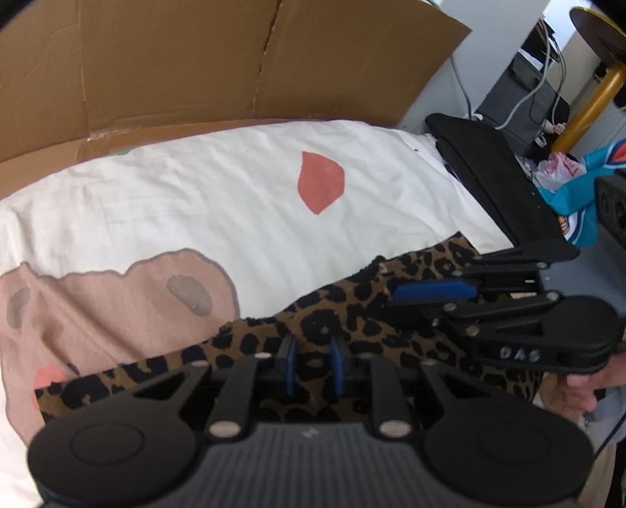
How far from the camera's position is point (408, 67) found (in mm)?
280

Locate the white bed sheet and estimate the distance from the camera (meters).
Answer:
(234, 195), 0.228 meters

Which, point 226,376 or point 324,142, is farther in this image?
point 324,142

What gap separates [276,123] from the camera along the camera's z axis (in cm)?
29.3

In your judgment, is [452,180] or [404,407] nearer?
[404,407]

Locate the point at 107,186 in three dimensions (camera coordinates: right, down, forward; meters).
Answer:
(-0.172, -0.074, 0.195)

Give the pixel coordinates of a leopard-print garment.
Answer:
(352, 312)

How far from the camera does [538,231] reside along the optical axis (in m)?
0.33

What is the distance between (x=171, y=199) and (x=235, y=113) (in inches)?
6.21

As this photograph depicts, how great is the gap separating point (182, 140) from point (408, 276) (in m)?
0.25

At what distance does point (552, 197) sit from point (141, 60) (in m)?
0.65

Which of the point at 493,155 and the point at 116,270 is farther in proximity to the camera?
the point at 493,155

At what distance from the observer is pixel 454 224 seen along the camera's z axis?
0.964ft

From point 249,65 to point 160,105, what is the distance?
107 mm

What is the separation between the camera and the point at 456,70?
0.32m

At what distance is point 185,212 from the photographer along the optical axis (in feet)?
0.68

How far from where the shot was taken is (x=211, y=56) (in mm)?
223

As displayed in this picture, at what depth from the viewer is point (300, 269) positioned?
212mm

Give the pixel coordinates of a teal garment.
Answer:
[580,187]

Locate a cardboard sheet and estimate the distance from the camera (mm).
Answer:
(195, 58), 218 mm

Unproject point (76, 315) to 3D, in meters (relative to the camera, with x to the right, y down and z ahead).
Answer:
(-0.150, 0.027, 0.141)
